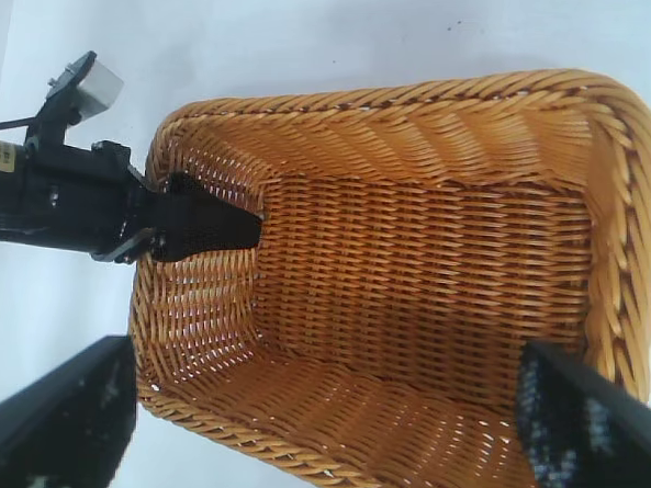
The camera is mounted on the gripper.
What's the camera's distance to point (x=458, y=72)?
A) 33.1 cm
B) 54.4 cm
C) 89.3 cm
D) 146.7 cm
A
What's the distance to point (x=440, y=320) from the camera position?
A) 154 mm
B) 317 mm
B
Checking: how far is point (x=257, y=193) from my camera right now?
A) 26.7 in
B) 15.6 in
B
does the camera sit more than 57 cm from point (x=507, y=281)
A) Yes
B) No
B
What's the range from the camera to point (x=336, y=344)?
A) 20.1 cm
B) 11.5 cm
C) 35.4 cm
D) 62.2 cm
C
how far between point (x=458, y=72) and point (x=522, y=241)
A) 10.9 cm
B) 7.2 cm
A
